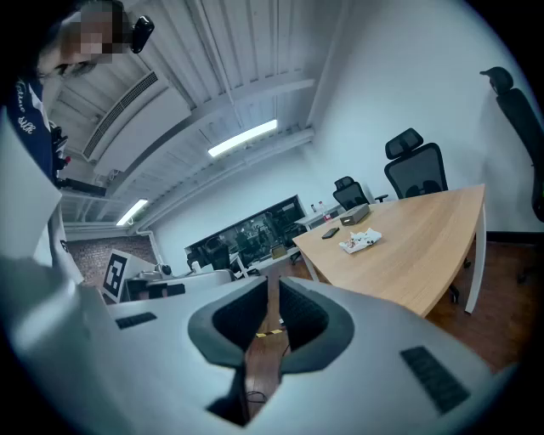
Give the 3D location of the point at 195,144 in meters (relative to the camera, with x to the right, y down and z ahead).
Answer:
(-1.505, -1.401, 2.133)

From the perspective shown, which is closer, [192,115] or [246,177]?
[192,115]

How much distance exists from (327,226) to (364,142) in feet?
4.78

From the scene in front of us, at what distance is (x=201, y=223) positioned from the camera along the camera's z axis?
326.0 centimetres

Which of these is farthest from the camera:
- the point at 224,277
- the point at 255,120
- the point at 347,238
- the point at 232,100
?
the point at 255,120

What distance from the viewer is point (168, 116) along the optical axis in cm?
107.1

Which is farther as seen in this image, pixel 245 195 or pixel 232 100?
pixel 245 195

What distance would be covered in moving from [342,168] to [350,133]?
2.438 ft

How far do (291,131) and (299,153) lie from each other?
2.072 feet

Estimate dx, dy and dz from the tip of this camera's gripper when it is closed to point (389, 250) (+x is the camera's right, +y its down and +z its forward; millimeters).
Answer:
(396, 62, 222)

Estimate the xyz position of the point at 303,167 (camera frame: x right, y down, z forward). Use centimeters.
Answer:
(79.4, -122.4, 312.0)

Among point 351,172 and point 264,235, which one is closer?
point 351,172

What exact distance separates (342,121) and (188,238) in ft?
14.60

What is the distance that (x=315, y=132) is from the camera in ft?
8.03

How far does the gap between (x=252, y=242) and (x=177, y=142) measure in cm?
274.0

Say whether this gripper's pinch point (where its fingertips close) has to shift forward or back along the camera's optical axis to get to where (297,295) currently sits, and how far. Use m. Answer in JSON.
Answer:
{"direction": "back", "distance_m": 0.030}

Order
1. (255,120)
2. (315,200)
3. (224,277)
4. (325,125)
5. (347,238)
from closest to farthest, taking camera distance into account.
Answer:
(224,277)
(347,238)
(325,125)
(255,120)
(315,200)

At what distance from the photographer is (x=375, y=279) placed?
26.3 centimetres

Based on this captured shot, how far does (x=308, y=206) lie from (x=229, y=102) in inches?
105.89

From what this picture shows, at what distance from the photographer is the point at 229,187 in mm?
3198

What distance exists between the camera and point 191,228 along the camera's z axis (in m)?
3.27

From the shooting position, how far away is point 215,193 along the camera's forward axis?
3.22m

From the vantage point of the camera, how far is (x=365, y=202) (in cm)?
176.5

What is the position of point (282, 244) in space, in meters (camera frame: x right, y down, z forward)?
(0.274, 0.744, 3.255)

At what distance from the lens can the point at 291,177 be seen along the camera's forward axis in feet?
10.31

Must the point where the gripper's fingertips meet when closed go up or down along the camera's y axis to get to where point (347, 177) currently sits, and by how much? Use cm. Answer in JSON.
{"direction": "up", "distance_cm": 68.2}

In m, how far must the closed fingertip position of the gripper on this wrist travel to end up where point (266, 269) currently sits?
3.12
